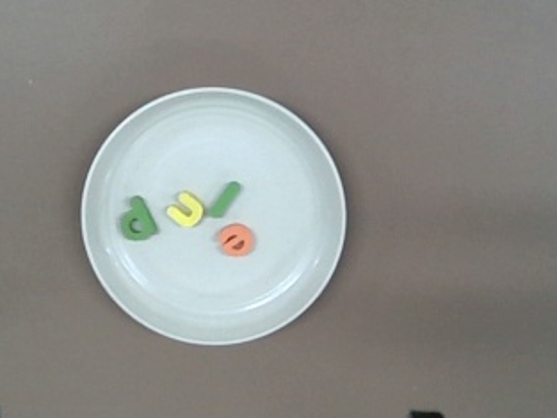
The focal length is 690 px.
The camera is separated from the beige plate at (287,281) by 21 inches.
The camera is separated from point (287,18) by 20 inches.
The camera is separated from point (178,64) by 20 inches.
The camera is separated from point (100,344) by 22 inches.
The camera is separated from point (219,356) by 22 inches.
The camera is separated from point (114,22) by 20 inches.
